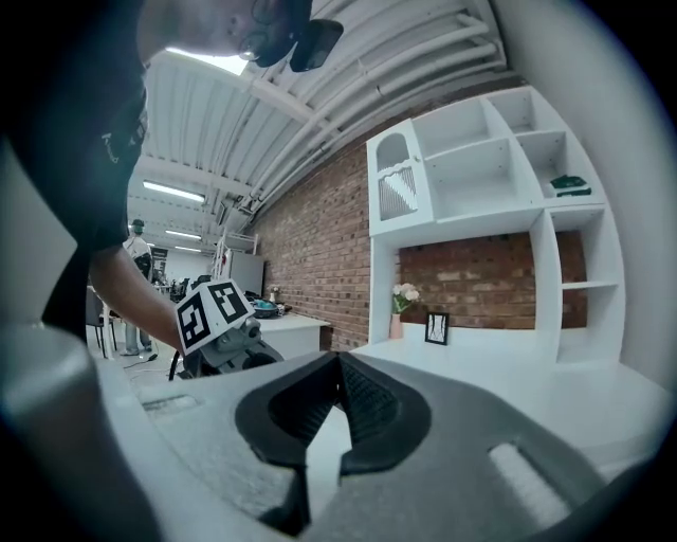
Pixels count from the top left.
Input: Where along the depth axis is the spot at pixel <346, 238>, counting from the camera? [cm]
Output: about 138 centimetres
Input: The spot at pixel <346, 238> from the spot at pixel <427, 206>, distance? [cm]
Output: about 85 centimetres
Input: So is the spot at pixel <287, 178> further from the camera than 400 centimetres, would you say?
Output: no
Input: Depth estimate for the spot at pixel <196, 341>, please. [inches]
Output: about 5 inches
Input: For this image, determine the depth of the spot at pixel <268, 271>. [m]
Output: about 2.48 metres
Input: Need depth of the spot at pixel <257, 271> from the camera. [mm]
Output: about 2419 millimetres
